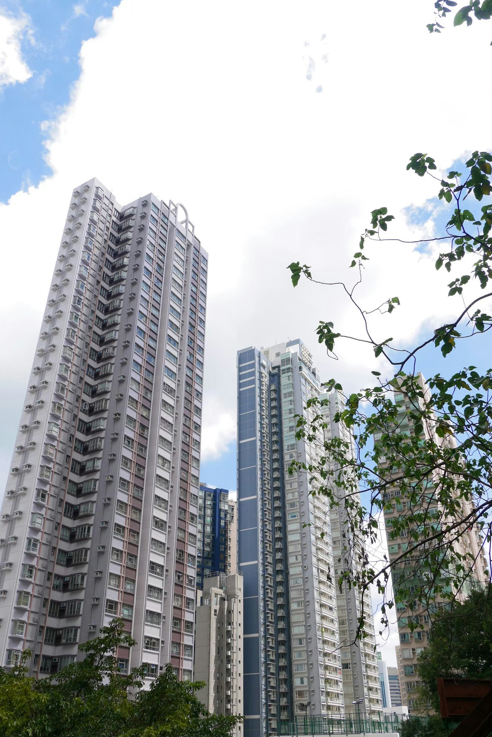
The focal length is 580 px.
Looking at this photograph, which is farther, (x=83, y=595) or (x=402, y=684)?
(x=402, y=684)

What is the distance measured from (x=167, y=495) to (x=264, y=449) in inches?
1380

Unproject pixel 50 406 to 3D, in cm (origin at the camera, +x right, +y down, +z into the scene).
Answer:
(-1355, 264, 4046)

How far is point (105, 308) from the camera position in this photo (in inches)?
1931

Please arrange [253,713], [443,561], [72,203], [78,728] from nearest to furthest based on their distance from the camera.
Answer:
[443,561], [78,728], [72,203], [253,713]

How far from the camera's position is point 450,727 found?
23.4 feet

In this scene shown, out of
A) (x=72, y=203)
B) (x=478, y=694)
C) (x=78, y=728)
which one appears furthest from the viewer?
(x=72, y=203)

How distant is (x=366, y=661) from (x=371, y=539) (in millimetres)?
77918

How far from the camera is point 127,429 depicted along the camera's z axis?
42.9 meters

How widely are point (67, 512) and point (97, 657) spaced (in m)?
11.4

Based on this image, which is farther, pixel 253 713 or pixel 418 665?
pixel 253 713

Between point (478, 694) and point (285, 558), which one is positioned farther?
point (285, 558)

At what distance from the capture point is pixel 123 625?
64.0 feet

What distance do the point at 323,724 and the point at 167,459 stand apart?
23186mm

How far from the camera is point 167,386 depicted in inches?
1888

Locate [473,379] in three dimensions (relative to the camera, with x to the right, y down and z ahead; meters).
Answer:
(2.61, 0.13, 6.68)

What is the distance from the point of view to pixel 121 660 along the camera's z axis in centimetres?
3603

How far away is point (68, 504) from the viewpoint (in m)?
40.1

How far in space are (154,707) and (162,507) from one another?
86.9 feet

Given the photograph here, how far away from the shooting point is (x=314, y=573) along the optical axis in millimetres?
71022

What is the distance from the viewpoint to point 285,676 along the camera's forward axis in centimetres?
6738

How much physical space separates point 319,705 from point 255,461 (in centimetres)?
2833

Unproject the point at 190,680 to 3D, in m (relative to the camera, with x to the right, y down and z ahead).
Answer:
(-4.06, 22.91, 42.80)
